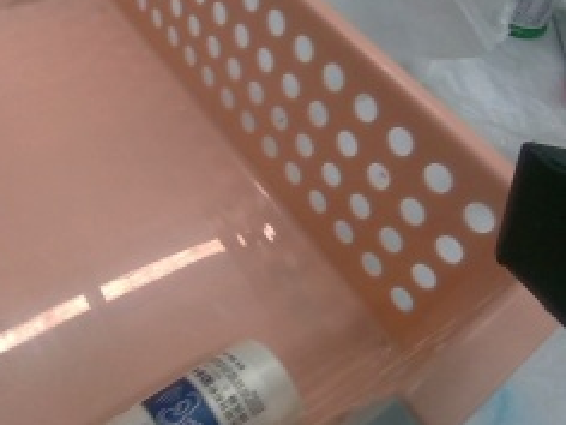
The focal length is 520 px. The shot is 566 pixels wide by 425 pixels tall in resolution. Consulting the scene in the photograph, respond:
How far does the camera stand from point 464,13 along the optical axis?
0.202 metres

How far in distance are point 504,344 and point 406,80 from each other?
0.075 m

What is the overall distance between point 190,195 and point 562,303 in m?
0.150

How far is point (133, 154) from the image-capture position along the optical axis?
214mm

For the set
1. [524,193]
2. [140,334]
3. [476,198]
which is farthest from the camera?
[140,334]

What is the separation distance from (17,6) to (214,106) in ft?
0.411

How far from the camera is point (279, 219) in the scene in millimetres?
211

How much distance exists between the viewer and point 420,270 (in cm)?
16.7

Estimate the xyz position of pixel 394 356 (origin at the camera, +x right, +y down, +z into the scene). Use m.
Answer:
(0.037, 0.049, 0.186)

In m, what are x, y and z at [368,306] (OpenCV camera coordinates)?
(0.030, 0.033, 0.194)

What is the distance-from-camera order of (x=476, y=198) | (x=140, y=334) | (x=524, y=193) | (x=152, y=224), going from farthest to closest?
(x=152, y=224)
(x=140, y=334)
(x=476, y=198)
(x=524, y=193)

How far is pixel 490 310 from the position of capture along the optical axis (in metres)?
0.113

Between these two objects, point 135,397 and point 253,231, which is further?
point 253,231

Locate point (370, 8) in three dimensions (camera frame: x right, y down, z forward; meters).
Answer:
(0.051, -0.120, 0.311)

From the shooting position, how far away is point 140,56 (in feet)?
0.814

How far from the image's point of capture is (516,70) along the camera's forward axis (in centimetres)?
30.4

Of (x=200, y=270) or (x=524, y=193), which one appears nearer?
(x=524, y=193)

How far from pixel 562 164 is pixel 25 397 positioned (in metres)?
0.155

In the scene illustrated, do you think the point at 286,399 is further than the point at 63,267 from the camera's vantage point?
No

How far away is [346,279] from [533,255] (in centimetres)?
11.4

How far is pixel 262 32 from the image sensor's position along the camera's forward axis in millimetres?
181

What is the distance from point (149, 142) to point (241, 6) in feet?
0.231

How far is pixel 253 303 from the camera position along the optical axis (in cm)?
18.9
